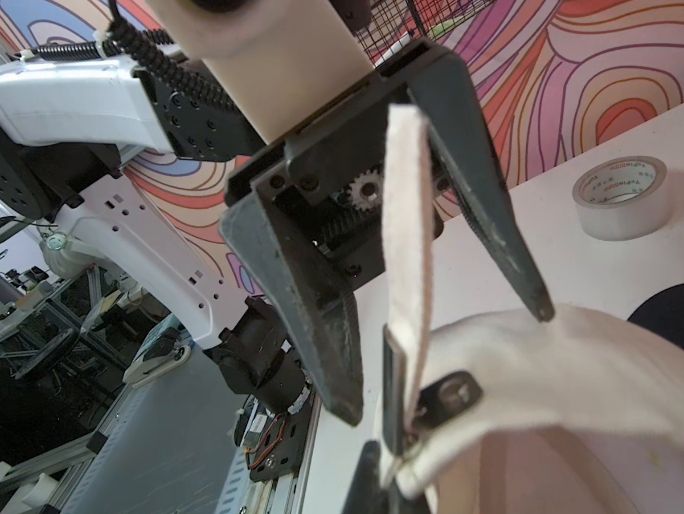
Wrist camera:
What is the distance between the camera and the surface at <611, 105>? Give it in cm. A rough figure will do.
Somewhere near 56 centimeters.
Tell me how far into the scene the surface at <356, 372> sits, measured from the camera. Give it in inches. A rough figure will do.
That's 4 inches.
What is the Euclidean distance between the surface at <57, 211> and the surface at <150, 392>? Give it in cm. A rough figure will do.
I get 55 centimeters.
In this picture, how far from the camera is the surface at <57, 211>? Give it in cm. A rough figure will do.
39 centimeters, roughly.
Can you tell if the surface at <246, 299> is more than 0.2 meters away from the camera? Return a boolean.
True
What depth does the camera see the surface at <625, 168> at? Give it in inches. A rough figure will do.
That's 17 inches.
